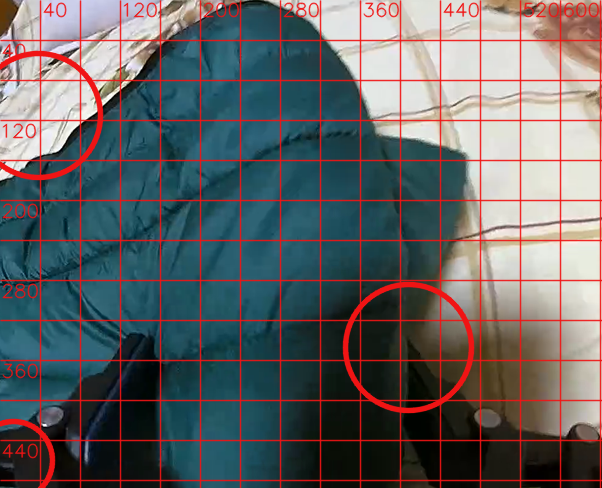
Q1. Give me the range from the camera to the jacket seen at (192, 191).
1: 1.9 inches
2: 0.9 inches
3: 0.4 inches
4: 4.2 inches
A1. 4: 4.2 inches

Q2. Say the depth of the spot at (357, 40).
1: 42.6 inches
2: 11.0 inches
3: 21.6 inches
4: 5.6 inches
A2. 2: 11.0 inches

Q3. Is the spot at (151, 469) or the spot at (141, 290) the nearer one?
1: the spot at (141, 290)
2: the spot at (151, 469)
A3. 2: the spot at (151, 469)

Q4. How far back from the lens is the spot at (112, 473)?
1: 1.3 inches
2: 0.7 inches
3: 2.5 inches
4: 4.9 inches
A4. 3: 2.5 inches

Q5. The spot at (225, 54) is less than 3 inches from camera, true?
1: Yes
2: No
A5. 2: No

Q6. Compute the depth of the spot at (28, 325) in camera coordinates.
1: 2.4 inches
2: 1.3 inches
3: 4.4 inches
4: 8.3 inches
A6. 3: 4.4 inches

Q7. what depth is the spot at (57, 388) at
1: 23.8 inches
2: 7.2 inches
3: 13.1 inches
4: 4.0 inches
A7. 4: 4.0 inches

